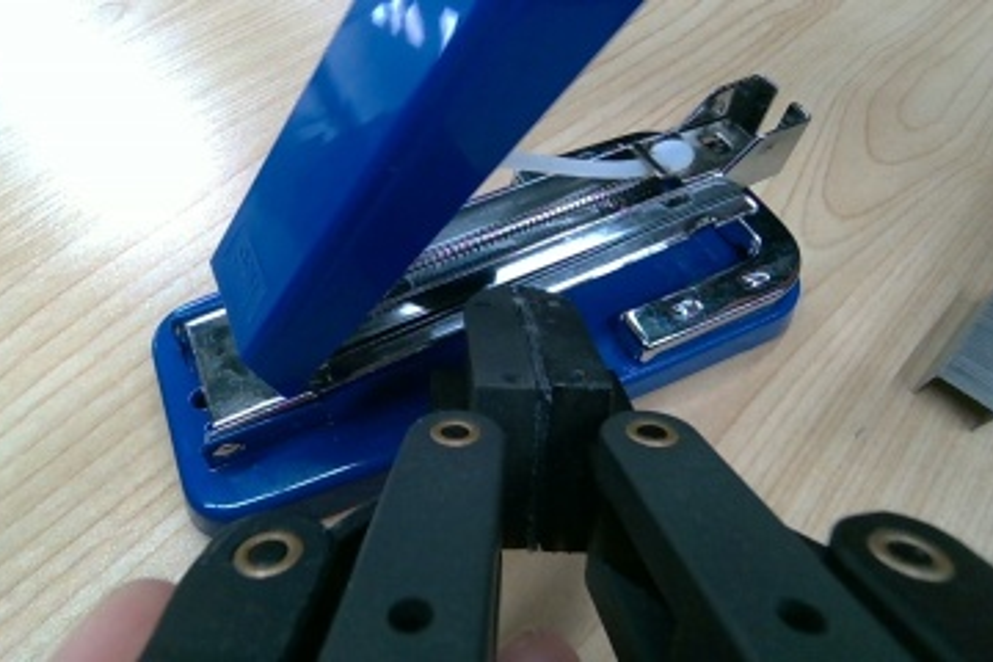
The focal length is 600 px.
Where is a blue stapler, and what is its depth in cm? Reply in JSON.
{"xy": [299, 359], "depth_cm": 9.2}
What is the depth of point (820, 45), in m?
0.20
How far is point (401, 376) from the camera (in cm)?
10.8
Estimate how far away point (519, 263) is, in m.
0.11
